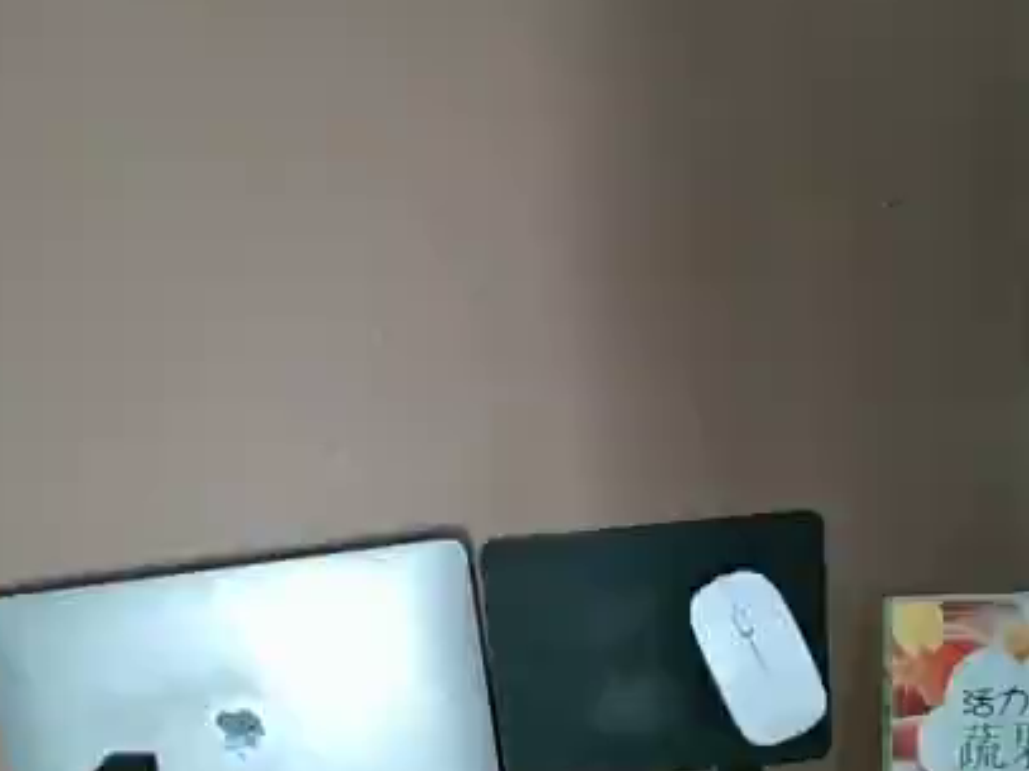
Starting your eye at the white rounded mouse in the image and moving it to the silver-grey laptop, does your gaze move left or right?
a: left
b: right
a
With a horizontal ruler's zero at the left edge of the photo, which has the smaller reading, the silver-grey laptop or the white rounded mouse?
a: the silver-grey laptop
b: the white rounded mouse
a
